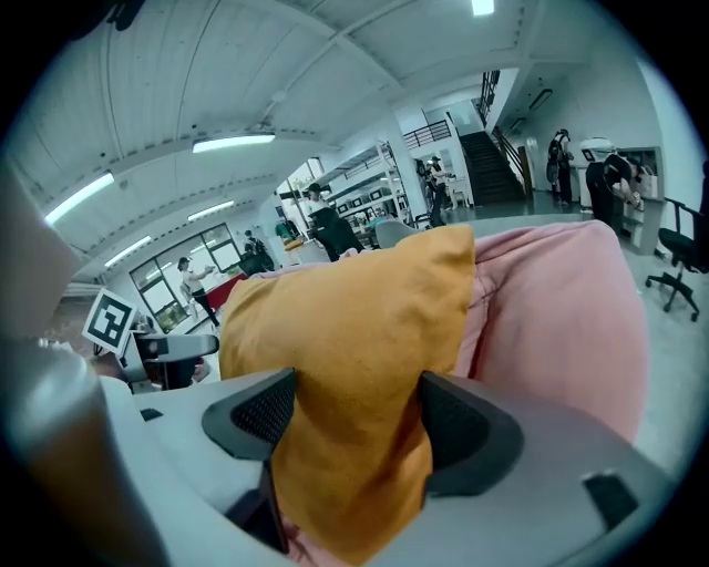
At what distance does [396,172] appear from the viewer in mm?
2521

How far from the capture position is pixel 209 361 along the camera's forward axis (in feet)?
6.128

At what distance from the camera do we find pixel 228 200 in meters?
3.288

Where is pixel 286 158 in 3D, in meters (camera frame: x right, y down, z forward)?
(-1.653, -3.113, 3.231)

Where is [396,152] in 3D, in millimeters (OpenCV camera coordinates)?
(679, -2290, 2296)

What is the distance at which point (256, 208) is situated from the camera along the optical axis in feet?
15.958

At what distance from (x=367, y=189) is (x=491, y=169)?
4.059m

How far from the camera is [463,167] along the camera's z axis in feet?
10.480

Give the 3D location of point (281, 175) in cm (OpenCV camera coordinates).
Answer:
(-201.9, -311.6, 385.0)

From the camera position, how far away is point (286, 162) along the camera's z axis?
3402mm

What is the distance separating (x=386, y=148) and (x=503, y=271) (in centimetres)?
327.7

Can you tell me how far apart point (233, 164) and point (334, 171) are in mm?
2024

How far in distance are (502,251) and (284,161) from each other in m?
4.816

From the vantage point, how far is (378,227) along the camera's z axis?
1.397 m

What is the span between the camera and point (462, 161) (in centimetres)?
311.9

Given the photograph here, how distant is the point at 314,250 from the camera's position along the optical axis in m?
3.319
